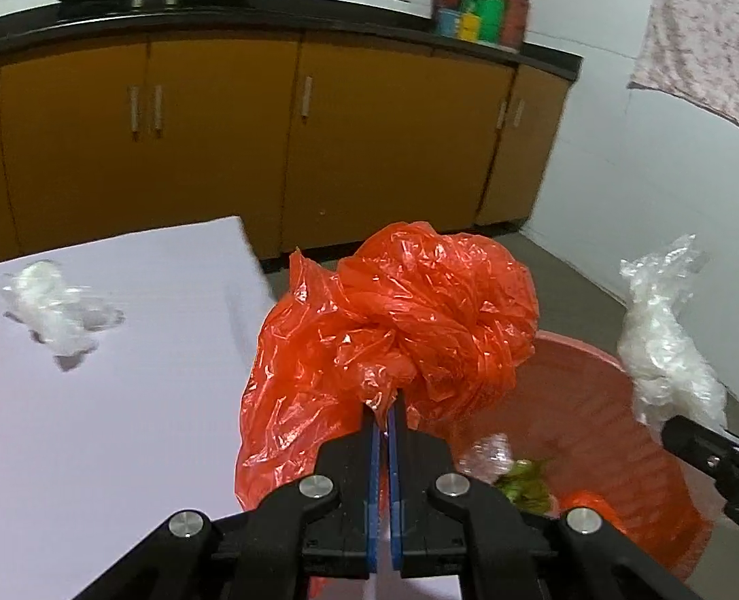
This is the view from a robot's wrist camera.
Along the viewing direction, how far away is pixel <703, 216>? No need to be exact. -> Roughly 109 cm.
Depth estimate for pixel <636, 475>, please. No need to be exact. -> Roughly 32 cm.
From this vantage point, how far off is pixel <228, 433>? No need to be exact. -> Roughly 24 cm.
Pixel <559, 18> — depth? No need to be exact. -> Roughly 137 cm.
